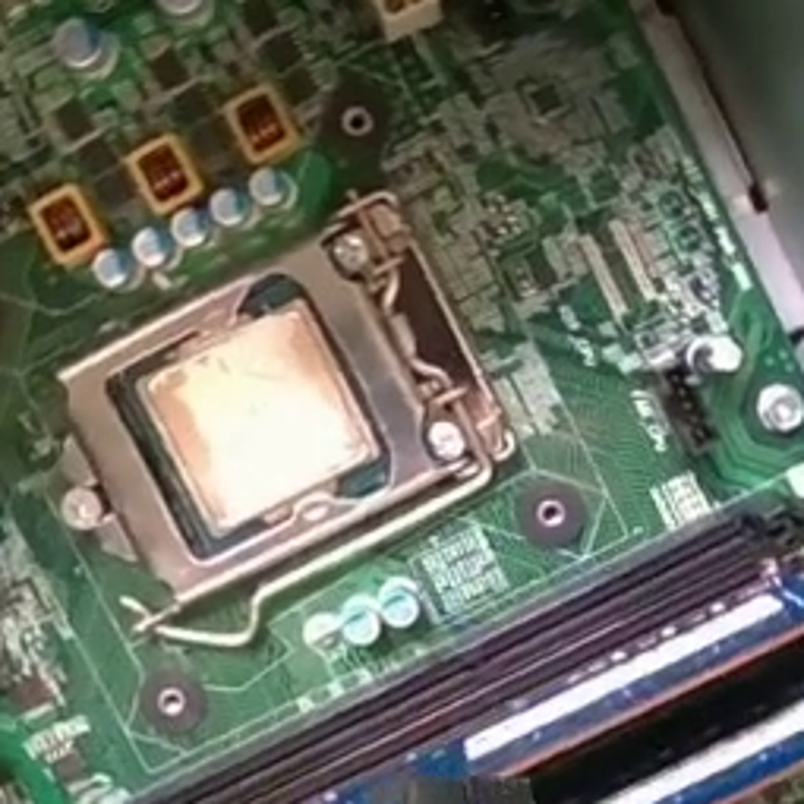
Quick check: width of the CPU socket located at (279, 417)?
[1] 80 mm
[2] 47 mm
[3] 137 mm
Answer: [2]
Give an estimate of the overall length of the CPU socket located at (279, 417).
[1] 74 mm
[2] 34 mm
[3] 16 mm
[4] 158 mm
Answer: [1]
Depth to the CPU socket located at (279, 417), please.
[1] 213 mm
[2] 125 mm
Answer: [1]
